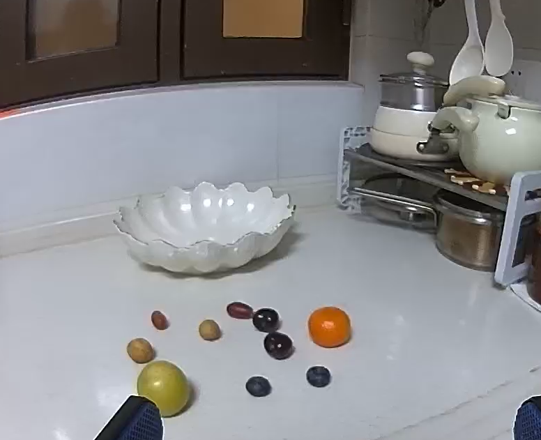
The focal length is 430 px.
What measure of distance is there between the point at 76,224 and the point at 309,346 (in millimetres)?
512

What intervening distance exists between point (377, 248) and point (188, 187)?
1.194ft

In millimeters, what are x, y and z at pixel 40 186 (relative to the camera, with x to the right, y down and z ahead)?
(-419, -70, 700)

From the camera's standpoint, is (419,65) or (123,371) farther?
(419,65)

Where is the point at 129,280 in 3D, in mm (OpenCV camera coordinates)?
(-203, 81, 590)

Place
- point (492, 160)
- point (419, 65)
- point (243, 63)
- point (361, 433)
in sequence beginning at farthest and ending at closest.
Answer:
point (243, 63) → point (419, 65) → point (492, 160) → point (361, 433)

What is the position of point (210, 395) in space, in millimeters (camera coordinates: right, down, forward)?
(-59, 158, 370)

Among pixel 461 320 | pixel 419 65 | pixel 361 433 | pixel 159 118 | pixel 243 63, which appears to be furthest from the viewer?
pixel 243 63

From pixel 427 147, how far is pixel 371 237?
0.179m

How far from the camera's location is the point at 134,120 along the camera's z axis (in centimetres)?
72.5

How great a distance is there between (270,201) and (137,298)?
0.287 m

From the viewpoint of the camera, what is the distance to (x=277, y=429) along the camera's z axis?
1.068ft

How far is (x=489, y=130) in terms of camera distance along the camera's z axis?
0.535 m

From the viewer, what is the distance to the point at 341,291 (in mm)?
546

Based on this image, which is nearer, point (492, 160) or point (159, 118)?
point (492, 160)

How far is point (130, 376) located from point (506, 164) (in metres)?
0.541

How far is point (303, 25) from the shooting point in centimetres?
84.1

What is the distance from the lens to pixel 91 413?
34.5cm

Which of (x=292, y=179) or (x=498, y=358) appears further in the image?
(x=292, y=179)

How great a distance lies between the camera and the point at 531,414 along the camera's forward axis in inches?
3.33

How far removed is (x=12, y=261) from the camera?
0.674 m

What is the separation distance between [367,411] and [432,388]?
0.073 m

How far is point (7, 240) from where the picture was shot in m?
0.692
